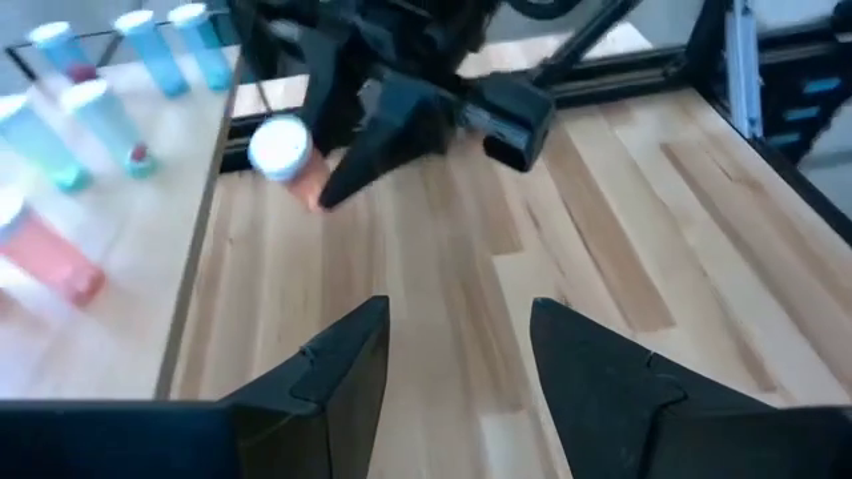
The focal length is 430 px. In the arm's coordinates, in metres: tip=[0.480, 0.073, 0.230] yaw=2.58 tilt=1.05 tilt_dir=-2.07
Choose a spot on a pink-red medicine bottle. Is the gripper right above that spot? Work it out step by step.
Pink-red medicine bottle: pixel (285, 157)
Spot straight below the gripper: below the image
Error right in the image ≈ -0.087 m
Error up in the image ≈ 0.116 m
Image right, in the arm's axes = (cos(yaw), sin(yaw)) = (cos(2.58), sin(2.58)) = (-0.846, 0.533)
Image up, in the arm's axes = (-sin(yaw), cos(yaw)) = (-0.533, -0.846)
Move = error right * image right + error up * image up = -0.087 * (-0.846, 0.533) + 0.116 * (-0.533, -0.846) = (0.012, -0.145) m
Goal = tip + move = (0.480, 0.073) + (0.012, -0.145) = (0.492, -0.072) m
Distance to move = sqrt(0.012^2 + (-0.145)^2) = 0.145 m
Lined up (within 0.02 m)? 0.145 >= 0.02, so no
